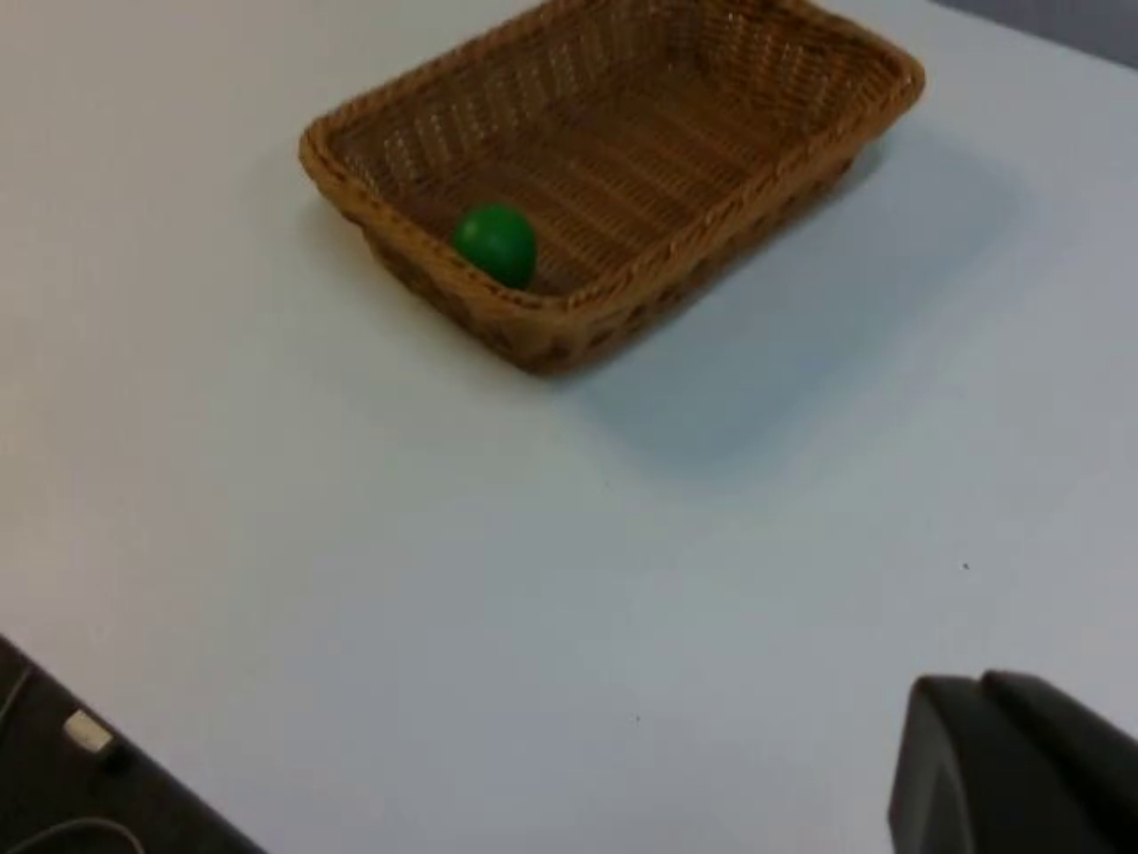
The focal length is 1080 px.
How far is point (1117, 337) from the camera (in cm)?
54.6
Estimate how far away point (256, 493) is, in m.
0.482
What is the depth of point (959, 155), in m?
0.639
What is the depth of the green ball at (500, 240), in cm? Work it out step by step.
True size ~ 4.2 cm
Edge pixels: (464, 216), (534, 264)
Size in the image = sqrt((534 - 464)**2 + (264 - 216)**2) = 85 px
Depth = focal length * true size / size in the image = 1080 * 4.2 / 85 = 53.4 cm
